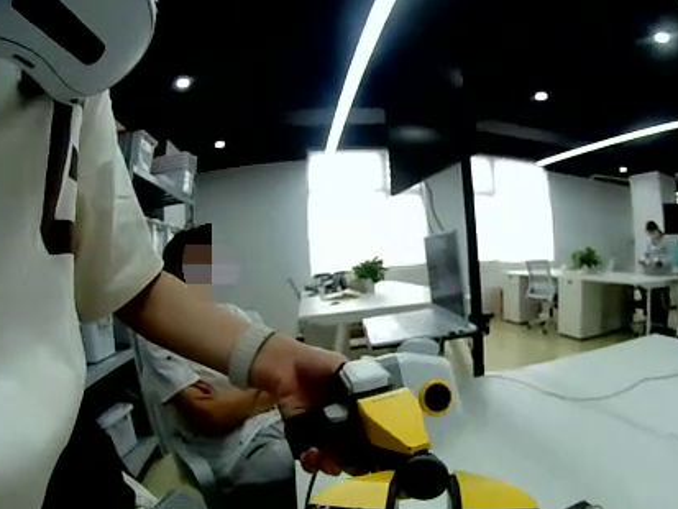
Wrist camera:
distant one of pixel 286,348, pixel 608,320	Pixel 608,320
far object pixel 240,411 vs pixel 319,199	Pixel 319,199
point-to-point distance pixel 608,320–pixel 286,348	4.3 m
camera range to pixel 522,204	4.6 m
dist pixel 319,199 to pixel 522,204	2.9 m
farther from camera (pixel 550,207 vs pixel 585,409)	Pixel 550,207
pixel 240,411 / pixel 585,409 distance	0.9 m
